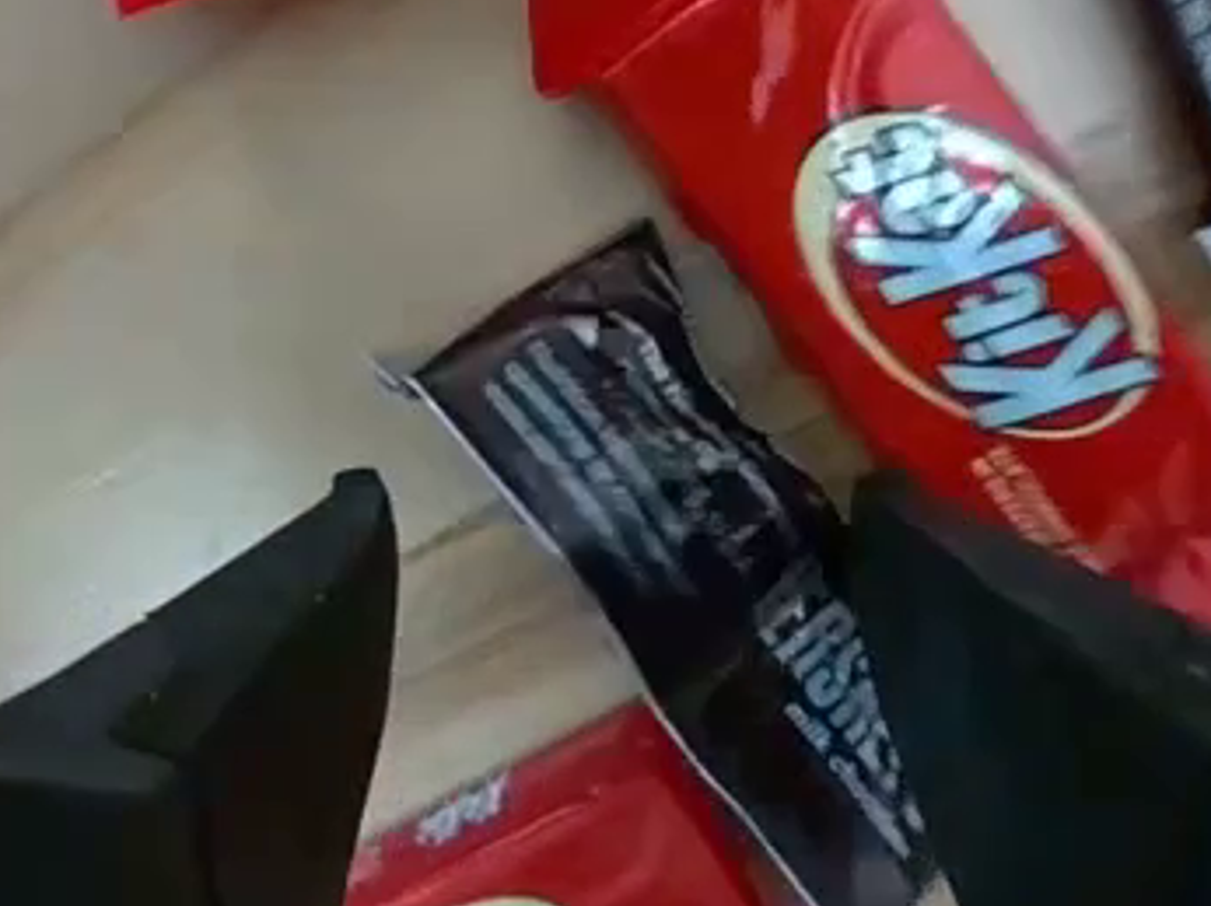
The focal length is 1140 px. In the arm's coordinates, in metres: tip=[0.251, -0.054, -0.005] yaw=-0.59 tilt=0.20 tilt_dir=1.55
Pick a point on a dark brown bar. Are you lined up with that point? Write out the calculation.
Dark brown bar: pixel (708, 557)
Where the gripper would land: (629, 518)
Error right in the picture: about 0.008 m
Error up in the picture: about -0.004 m
Picture right, in the arm's axes = (cos(yaw), sin(yaw)) = (cos(-0.59), sin(-0.59)) = (0.831, -0.556)
Picture up, in the arm's axes = (-sin(yaw), cos(yaw)) = (0.556, 0.831)
Move = error right * picture right + error up * picture up = 0.008 * (0.831, -0.556) + (-0.004) * (0.556, 0.831) = (0.004, -0.008) m
Target = tip + move = (0.251, -0.054) + (0.004, -0.008) = (0.255, -0.062) m
Length of the move = sqrt(0.004^2 + (-0.008)^2) = 0.009 m
Lined up (within 0.02 m)? 0.009 < 0.02, so yes
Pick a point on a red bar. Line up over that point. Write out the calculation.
Red bar: pixel (932, 316)
Where the gripper would land: (629, 518)
Error right in the picture: about 0.027 m
Error up in the picture: about 0.021 m
Picture right, in the arm's axes = (cos(yaw), sin(yaw)) = (cos(-0.59), sin(-0.59)) = (0.831, -0.556)
Picture up, in the arm's axes = (-sin(yaw), cos(yaw)) = (0.556, 0.831)
Move = error right * picture right + error up * picture up = 0.027 * (0.831, -0.556) + 0.021 * (0.556, 0.831) = (0.034, 0.002) m
Target = tip + move = (0.251, -0.054) + (0.034, 0.002) = (0.285, -0.052) m
Length of the move = sqrt(0.034^2 + 0.002^2) = 0.034 m
Lined up already (within 0.02 m)? 0.034 >= 0.02, so no
